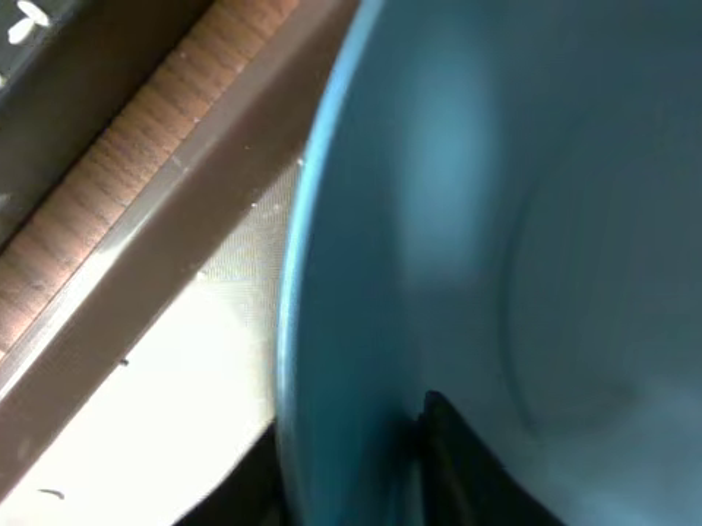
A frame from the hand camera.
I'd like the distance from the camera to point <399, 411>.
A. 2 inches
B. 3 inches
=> B.
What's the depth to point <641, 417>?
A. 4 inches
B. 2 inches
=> A.
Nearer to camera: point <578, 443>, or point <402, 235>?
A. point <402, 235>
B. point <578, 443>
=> A.
